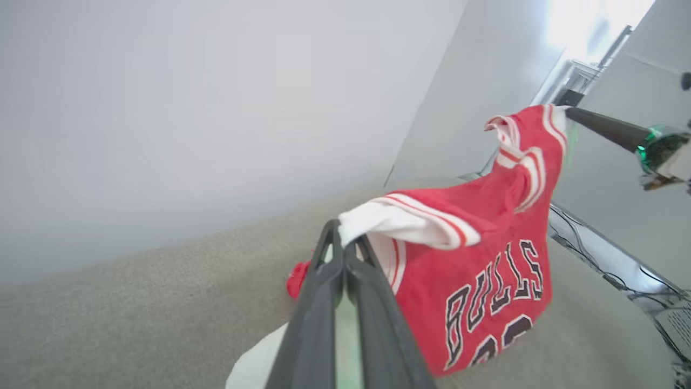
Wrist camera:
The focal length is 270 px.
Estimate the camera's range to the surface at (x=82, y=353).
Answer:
About 8 inches.
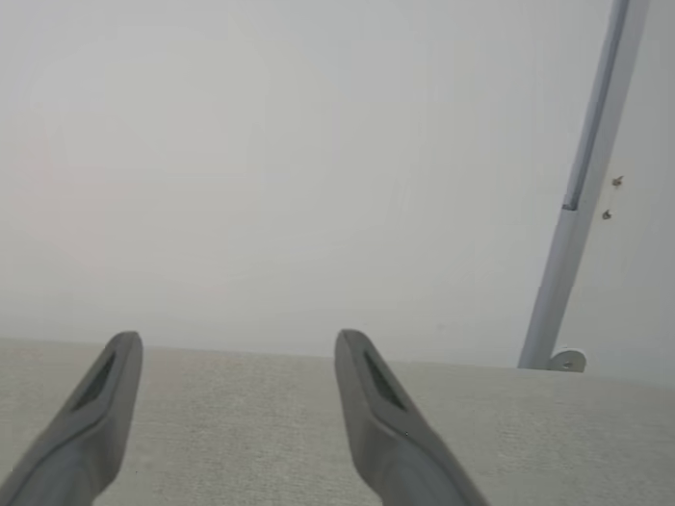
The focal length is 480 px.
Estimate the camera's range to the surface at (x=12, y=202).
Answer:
About 18 inches.
